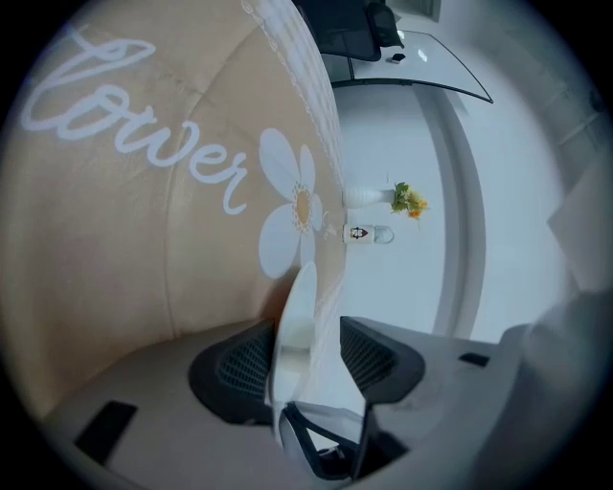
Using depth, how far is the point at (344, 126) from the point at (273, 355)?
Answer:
Around 1187 mm, point to point.
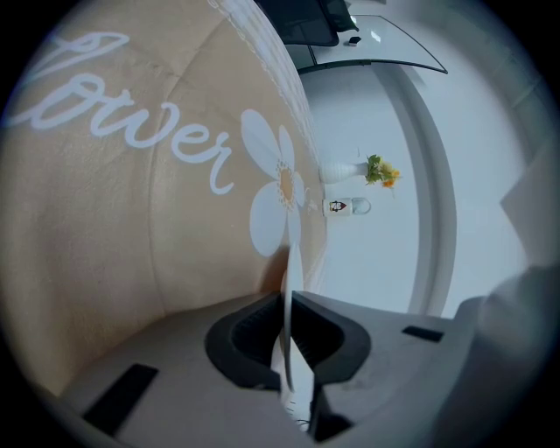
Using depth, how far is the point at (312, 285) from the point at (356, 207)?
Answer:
Around 384 mm, point to point.
